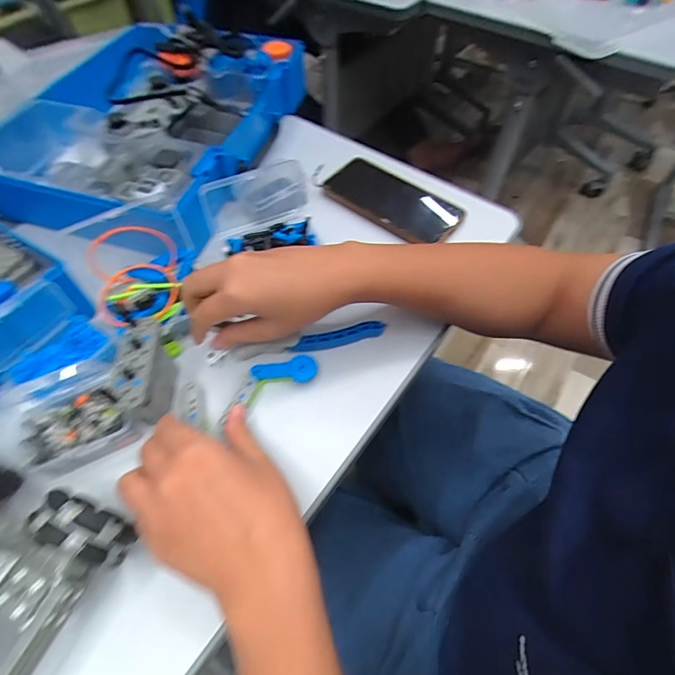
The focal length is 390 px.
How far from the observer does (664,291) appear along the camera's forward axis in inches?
10.22

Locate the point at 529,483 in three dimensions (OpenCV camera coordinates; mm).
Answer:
(208, 158, 426)

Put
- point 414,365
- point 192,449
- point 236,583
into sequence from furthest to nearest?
point 414,365, point 192,449, point 236,583

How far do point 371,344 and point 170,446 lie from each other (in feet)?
0.626

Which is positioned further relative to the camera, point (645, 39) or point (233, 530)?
point (645, 39)

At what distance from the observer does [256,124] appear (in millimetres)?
473

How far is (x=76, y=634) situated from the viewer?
25.6 cm

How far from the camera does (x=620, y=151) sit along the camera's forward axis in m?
1.334

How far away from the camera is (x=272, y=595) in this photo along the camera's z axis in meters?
0.204

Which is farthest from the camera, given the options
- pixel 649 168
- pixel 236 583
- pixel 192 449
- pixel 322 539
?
pixel 649 168

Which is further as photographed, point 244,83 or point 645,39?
point 645,39

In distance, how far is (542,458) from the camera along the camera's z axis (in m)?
0.442

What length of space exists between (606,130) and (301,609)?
158.5 centimetres

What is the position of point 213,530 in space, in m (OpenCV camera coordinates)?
(-0.067, 0.104, 0.212)

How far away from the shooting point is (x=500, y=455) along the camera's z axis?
0.445m

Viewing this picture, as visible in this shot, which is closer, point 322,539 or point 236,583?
point 236,583

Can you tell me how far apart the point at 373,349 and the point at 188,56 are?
0.422 meters

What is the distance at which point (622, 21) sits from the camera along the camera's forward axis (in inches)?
23.22

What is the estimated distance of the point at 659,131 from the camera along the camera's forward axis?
1324 millimetres

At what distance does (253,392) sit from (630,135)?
1586 mm

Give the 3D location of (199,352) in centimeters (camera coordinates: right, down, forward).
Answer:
(-12.6, 1.3, 35.9)

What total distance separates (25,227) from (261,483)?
1.348 feet

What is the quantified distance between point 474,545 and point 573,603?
0.195 metres
